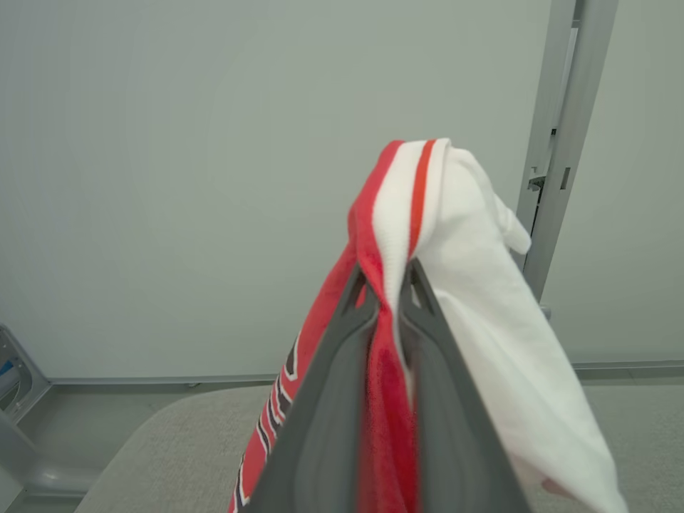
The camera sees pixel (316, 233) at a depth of 55.9 centimeters.
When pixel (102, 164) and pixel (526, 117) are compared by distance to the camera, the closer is pixel (526, 117).
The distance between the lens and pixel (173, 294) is 64.9 centimeters.
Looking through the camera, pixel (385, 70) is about 42.9 centimeters away.
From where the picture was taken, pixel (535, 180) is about 48.0 centimeters away.
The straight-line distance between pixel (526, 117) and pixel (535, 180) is 9.4 centimeters.
